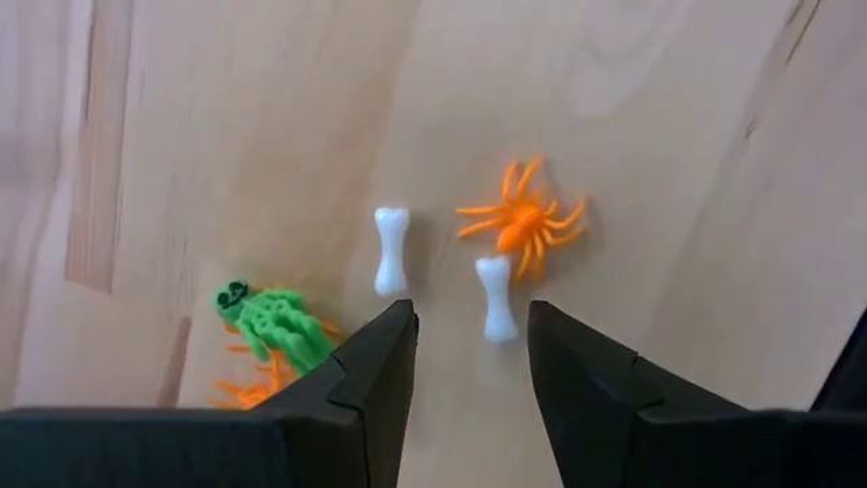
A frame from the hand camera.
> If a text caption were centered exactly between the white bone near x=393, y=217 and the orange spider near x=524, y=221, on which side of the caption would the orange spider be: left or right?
Right.
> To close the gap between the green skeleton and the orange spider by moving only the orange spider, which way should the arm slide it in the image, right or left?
Left.
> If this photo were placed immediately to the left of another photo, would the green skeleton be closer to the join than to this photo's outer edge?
No.
